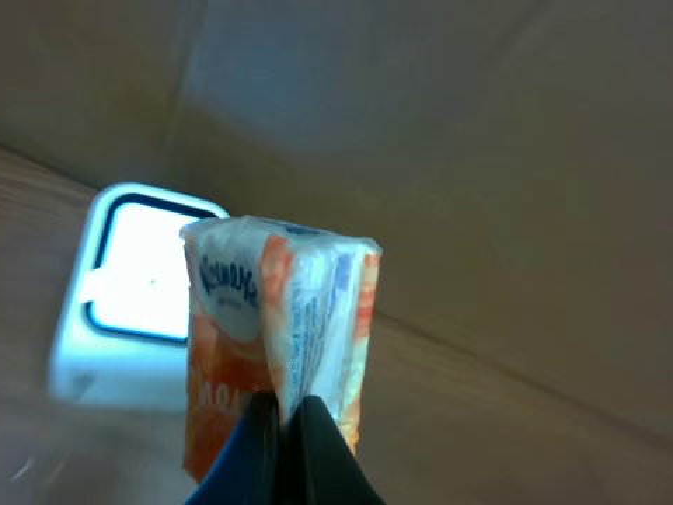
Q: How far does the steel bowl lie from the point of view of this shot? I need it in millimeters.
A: Not found.
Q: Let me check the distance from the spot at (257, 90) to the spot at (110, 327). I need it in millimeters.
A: 162 millimetres.
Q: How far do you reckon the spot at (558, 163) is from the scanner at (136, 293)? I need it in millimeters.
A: 256 millimetres.
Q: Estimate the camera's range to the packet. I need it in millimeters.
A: 87 millimetres.
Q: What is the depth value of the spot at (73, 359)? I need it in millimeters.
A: 237 millimetres.
